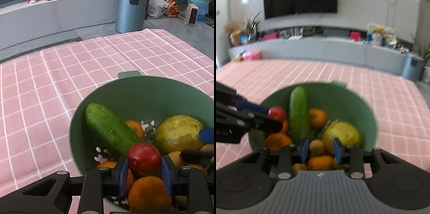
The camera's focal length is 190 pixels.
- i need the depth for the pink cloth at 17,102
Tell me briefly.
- Somewhere near 13.5 in.
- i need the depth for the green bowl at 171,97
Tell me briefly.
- Somewhere near 10.5 in.
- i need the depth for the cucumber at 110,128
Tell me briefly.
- Somewhere near 8.1 in.
